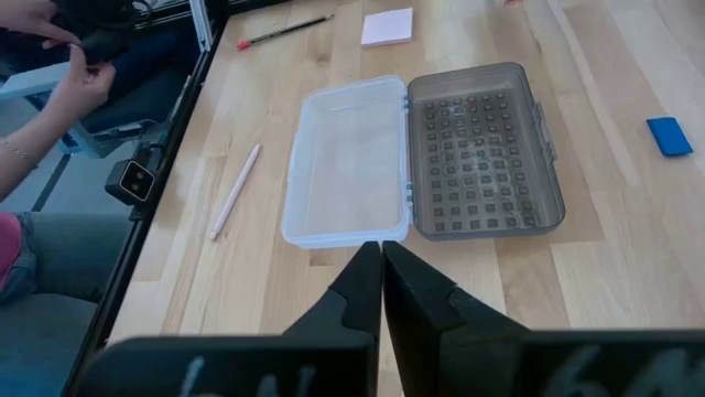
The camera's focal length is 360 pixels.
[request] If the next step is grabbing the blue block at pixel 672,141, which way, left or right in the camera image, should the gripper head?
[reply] right
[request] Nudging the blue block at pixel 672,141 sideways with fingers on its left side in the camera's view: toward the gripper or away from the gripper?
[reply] away from the gripper
